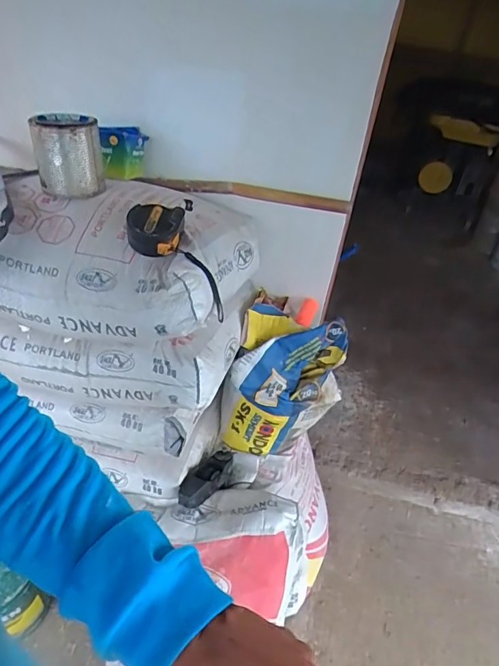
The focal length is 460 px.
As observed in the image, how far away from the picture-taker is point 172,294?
61.2cm

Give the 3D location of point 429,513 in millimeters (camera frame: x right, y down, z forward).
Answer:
(568, 570, 1440)

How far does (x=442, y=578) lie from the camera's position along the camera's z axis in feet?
4.238

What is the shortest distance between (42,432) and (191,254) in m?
0.396

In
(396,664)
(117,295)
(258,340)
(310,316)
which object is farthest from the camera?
(396,664)

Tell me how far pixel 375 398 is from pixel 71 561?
5.214 feet

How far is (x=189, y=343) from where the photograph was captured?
73.6 cm

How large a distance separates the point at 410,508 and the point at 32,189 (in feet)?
4.500

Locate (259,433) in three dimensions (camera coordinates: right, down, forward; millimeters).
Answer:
(21, 213, 966)

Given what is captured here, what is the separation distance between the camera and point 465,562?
1328 millimetres

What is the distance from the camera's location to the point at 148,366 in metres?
0.723

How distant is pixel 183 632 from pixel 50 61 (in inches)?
39.83

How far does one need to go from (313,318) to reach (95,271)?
0.533 metres

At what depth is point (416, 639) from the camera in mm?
1181

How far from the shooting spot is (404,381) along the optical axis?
1748 mm

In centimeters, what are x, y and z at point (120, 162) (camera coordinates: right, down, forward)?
(-23.4, -30.9, 82.5)

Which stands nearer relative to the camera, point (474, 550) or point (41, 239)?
point (41, 239)

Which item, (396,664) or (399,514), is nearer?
(396,664)

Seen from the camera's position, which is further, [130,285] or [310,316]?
[310,316]

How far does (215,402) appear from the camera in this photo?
102.0cm

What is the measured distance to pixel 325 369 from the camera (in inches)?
37.56

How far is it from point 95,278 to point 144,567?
470 mm

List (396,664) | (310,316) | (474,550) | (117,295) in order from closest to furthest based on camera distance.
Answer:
(117,295), (310,316), (396,664), (474,550)
